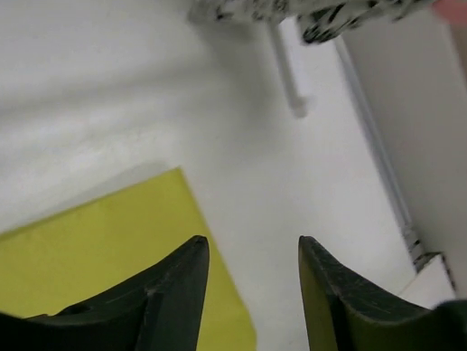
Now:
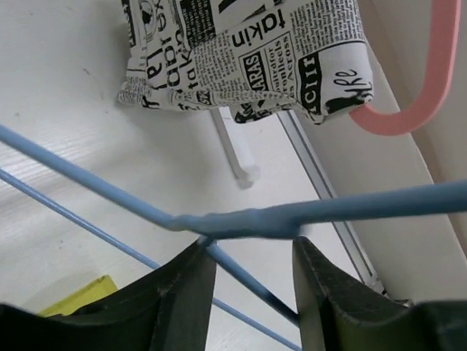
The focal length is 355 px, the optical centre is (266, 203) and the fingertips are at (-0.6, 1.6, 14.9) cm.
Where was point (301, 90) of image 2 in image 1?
out of view
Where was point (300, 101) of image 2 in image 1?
out of view
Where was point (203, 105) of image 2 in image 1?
[279, 12]
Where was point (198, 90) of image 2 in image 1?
out of view
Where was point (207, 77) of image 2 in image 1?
out of view
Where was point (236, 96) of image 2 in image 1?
[314, 0]
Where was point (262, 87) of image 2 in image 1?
out of view
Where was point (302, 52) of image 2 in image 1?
out of view
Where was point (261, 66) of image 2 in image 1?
out of view
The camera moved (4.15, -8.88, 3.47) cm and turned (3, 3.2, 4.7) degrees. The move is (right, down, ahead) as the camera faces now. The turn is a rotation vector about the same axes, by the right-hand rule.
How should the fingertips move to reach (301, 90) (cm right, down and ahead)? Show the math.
In image 1: out of view, so can't triangulate
Depth ~ 27.4 cm
Right of the camera = (x - centre x) * depth / focal length = (301 - 266) * 27.4 / 355 = 2.7 cm
Down from the camera = (y - centre y) * depth / focal length = (90 - 203) * 27.4 / 355 = -8.7 cm
From the fingertips = (right, down, depth) - fingertips = (2.7, -8.7, 27.4) - (-0.6, 1.6, 14.9) = (3.3, -10.3, 12.5) cm
Between the fingers? no
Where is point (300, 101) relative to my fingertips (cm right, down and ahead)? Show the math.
In image 1: out of view, so can't triangulate
Depth ~ 27.5 cm
Right of the camera = (x - centre x) * depth / focal length = (300 - 266) * 27.5 / 355 = 2.6 cm
Down from the camera = (y - centre y) * depth / focal length = (101 - 203) * 27.5 / 355 = -7.9 cm
From the fingertips = (right, down, depth) - fingertips = (2.6, -7.9, 27.5) - (-0.6, 1.6, 14.9) = (3.2, -9.5, 12.6) cm
Between the fingers? no
